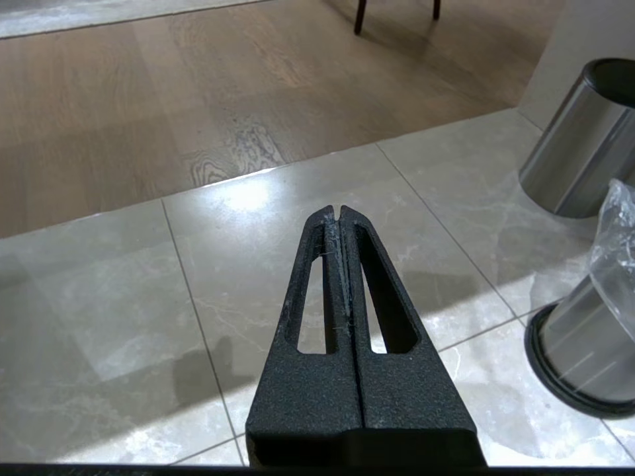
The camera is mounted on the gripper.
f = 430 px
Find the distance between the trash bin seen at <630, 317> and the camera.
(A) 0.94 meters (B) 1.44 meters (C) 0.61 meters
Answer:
C
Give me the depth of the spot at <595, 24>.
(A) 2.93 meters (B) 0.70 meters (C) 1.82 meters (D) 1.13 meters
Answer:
D
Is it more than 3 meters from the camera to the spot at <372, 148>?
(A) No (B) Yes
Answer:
A
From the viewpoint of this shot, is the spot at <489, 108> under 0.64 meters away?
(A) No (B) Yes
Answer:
A
